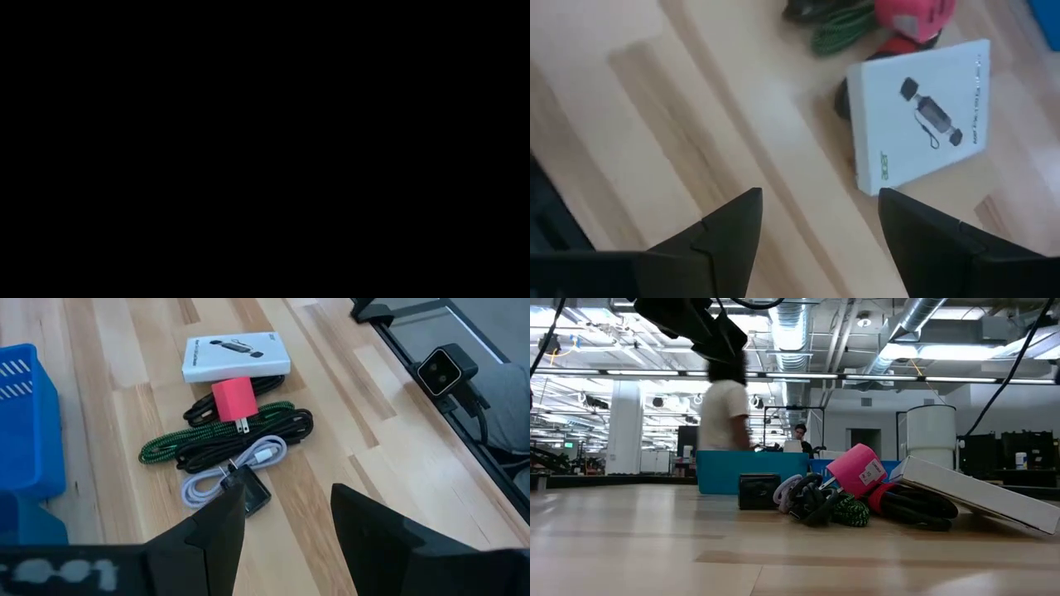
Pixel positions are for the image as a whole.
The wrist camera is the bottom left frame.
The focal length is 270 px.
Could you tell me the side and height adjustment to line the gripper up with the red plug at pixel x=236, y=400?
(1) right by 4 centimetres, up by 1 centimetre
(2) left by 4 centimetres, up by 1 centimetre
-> 2
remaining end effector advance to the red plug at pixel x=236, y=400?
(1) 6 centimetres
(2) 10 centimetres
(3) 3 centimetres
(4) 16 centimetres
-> 4
